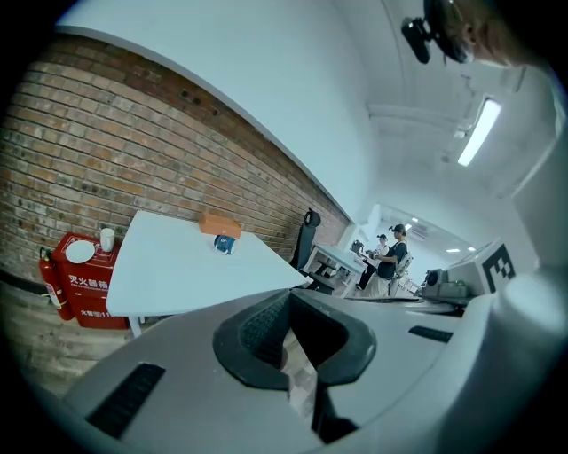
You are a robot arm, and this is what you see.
Query: In three-dimensional space, how far apart are pixel 400,188 and the cup @ 224,244, in meters? Answer in a sentence.
Result: The estimated distance from the cup @ 224,244 to pixel 400,188 is 3.37 meters.
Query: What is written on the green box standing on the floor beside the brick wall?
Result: The box on the floor by the brick wall is red, not green, and its white Chinese lettering marks it as a fire extinguisher box.
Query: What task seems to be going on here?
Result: No clear task is under way yet, as the open gripper is just facing a room with a white table that has a few items on it.
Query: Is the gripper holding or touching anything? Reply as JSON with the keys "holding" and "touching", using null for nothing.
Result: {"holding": null, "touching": null}
